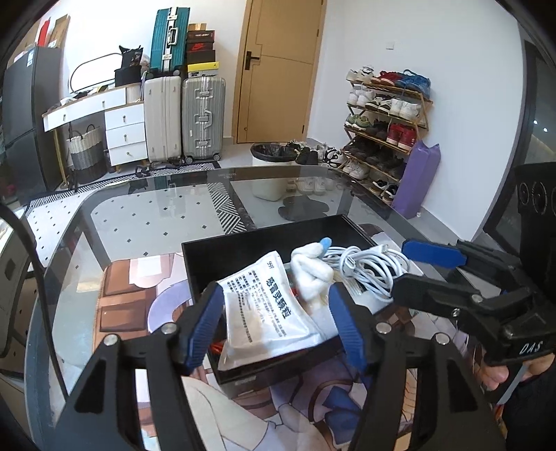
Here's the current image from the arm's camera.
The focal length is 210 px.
what depth is the point at x=316, y=118 at
a: 225.7 cm
b: 121.0 cm
a: 225.7 cm
What depth would a depth sensor at the camera report for the point at x=353, y=313?
a: 32.4 cm
b: 20.9 cm
c: 8.7 cm
d: 13.4 cm
c: 8.7 cm
Judging from the image, how far is the point at x=312, y=241 from the point at x=224, y=148?
a: 208.0 cm
b: 333.1 cm
a: 208.0 cm
How far is the point at x=316, y=118 to the point at x=353, y=313?
a: 728.4 cm
b: 260.8 cm
c: 435.8 cm
d: 1217.3 cm
b: 260.8 cm
The point at x=312, y=241 — depth?
a: 12.5 cm
b: 23.6 cm
c: 6.7 cm
d: 3.5 cm
b: 23.6 cm
What's the distance to the point at x=224, y=148 from the camera position?
a: 666.5 cm
b: 302.6 cm
c: 203.8 cm
d: 449.1 cm
c: 203.8 cm
Which lies at a shorter distance from the camera: the point at x=158, y=147 or the point at x=319, y=169?
a: the point at x=319, y=169
b: the point at x=158, y=147
a: the point at x=319, y=169
Kindly provide the distance between the point at x=124, y=334 and the point at x=158, y=147.
a: 80.9 cm
b: 171.2 cm
c: 768.2 cm
d: 362.7 cm
b: 171.2 cm
